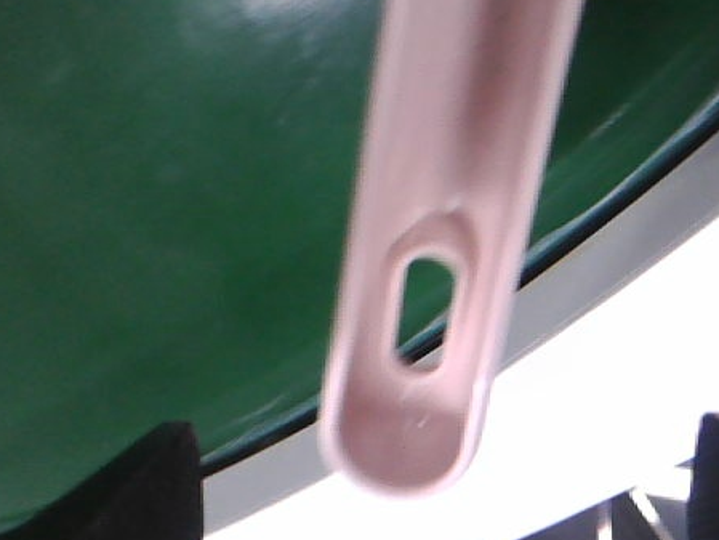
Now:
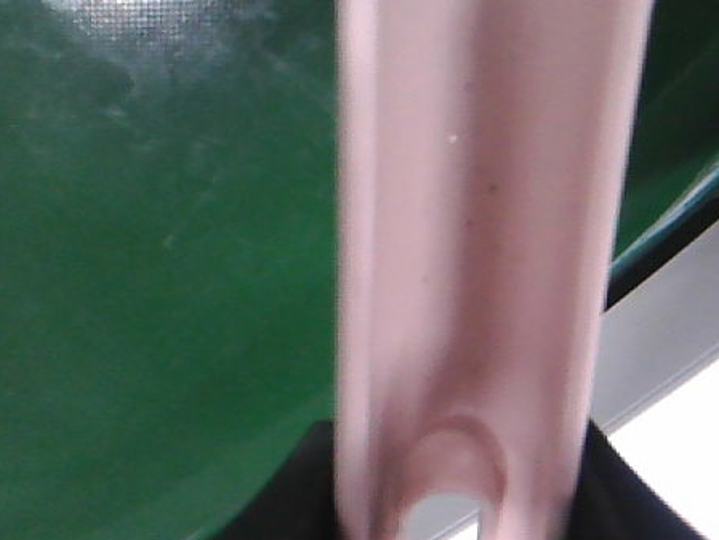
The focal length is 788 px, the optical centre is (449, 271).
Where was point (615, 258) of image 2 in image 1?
[646, 159]
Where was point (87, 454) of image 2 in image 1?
[204, 304]
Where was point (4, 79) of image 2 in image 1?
out of view
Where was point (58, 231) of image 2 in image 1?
[201, 103]
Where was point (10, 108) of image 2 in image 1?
out of view
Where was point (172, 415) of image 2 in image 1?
[272, 276]
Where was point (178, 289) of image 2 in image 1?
[287, 161]
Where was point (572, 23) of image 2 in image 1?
out of view
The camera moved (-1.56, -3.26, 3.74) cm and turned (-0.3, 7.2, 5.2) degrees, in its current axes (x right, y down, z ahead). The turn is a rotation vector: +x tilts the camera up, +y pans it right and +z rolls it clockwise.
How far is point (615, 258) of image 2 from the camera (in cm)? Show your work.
In image 1: (646, 159)
Lens distortion: small
Corrected for the turn = (646, 159) rotated by (0.3, -7.2, -5.2) degrees = (533, 145)
Disparity in y = 145 - 258 = -113 px
Pixels from centre = 145 - 271 = -126 px
Depth = (focal length · move down - pixels from centre · move ahead) / disparity = (788 · (-3.26) - (-126) · 3.74) / (-113) = (-2568.88 - (-471.24)) / (-113) = -2097.64 / (-113) = 18.6 cm
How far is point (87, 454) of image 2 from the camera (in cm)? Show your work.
In image 1: (204, 304)
Lens distortion: small
Corrected for the turn = (204, 304) rotated by (0.3, -7.2, -5.2) degrees = (95, 329)
Disparity in y = 329 - 454 = -125 px
Pixels from centre = 329 - 271 = 58 px
Depth = (focal length · move down - pixels from centre · move ahead) / disparity = (788 · (-3.26) - 58 · 3.74) / (-125) = (-2568.88 - 216.92) / (-125) = -2785.8 / (-125) = 22.3 cm
